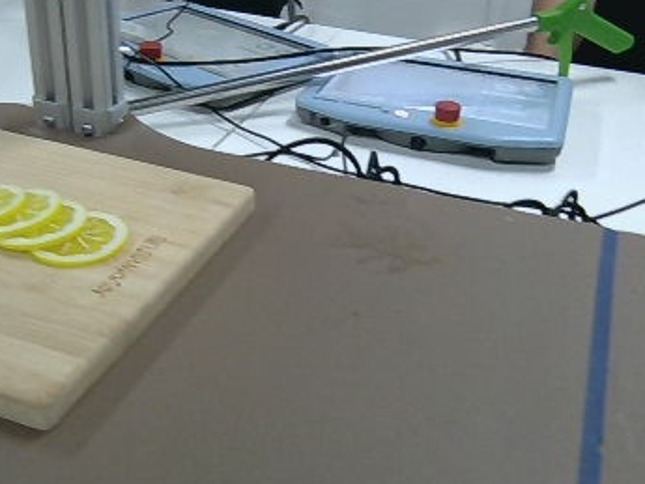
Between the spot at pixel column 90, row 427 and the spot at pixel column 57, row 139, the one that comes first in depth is the spot at pixel column 90, row 427.
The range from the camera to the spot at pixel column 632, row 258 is 563 millimetres.
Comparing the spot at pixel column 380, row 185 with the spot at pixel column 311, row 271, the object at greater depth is the spot at pixel column 380, row 185.
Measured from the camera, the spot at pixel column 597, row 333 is 488 millimetres away.
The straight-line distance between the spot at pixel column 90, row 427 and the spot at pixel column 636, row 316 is 313 millimetres.
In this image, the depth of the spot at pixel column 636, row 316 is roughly 505 millimetres.
